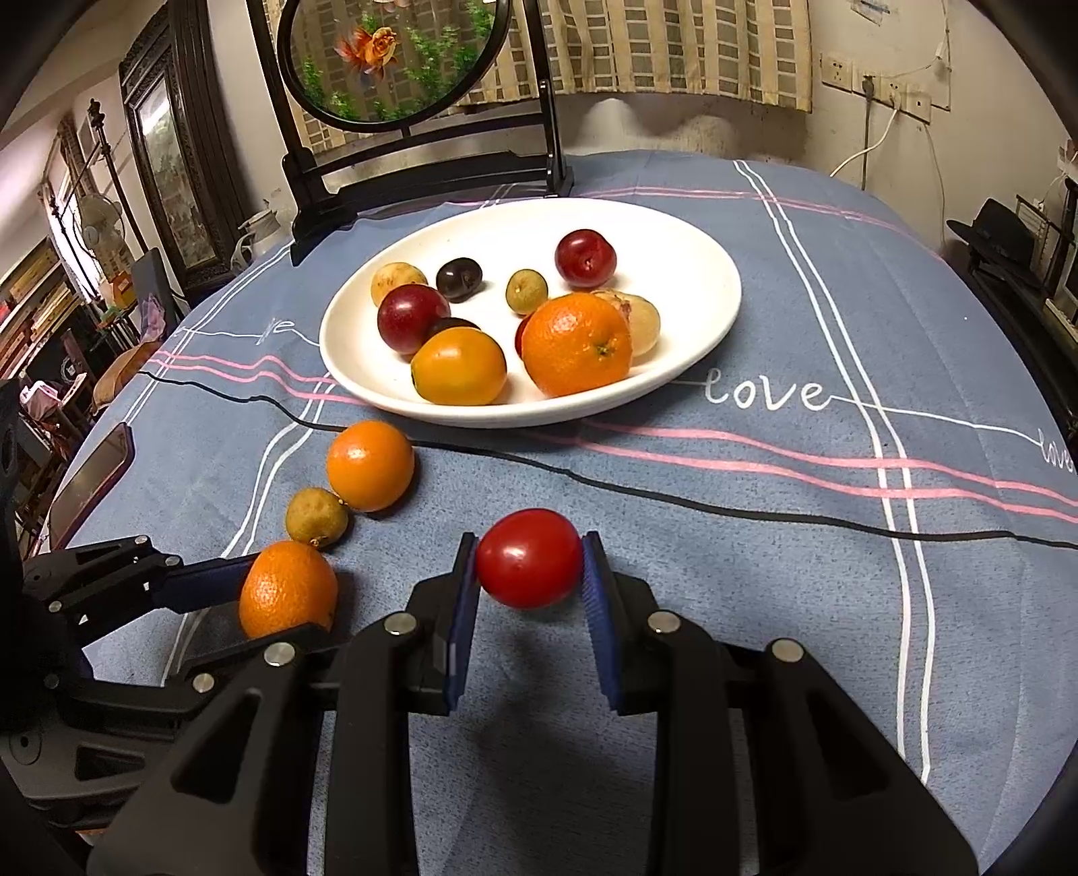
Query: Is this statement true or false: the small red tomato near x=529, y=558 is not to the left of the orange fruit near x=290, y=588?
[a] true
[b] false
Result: a
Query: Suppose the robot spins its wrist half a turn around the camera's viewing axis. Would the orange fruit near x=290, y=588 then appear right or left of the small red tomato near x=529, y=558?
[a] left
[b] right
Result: b
